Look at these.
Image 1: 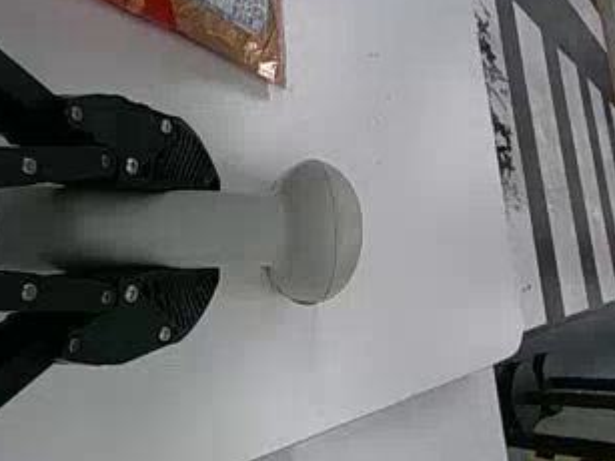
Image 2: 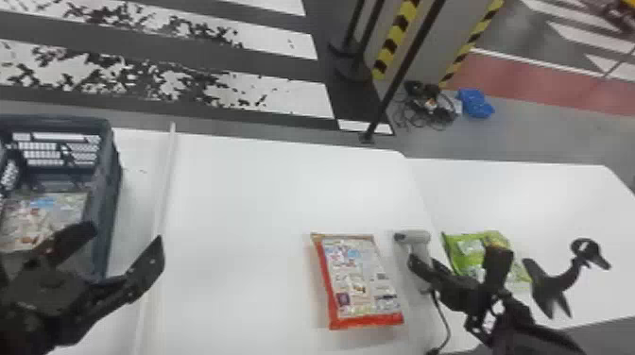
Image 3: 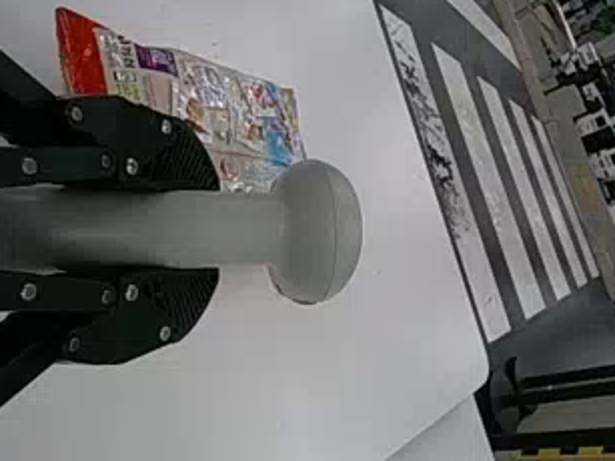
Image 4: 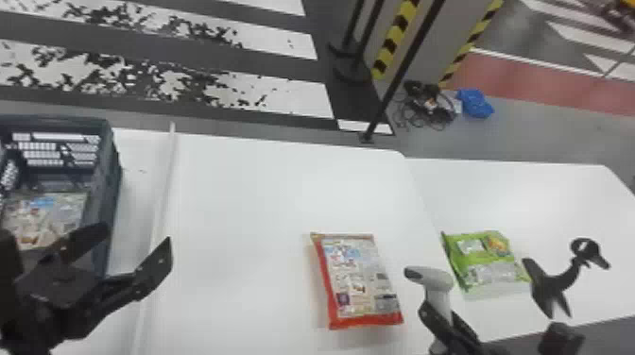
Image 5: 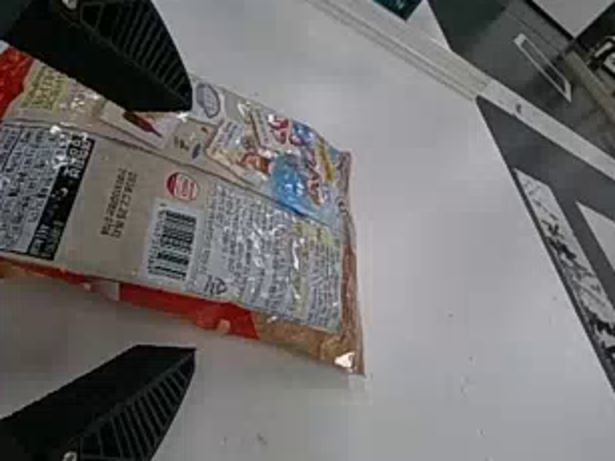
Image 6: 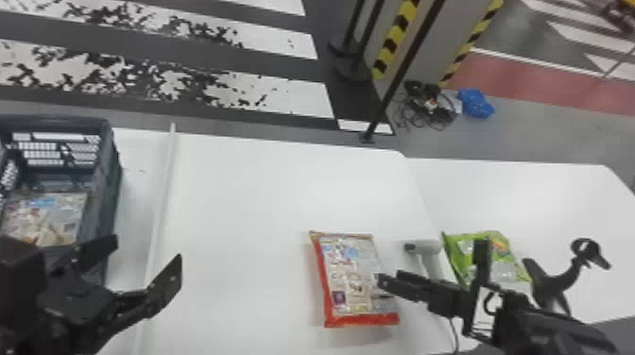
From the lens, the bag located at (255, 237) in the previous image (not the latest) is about 22.3 cm away.
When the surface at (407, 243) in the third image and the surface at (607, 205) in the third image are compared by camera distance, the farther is the surface at (607, 205) in the third image.
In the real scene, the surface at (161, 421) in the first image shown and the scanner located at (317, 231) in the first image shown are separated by 11.1 cm, point to point.
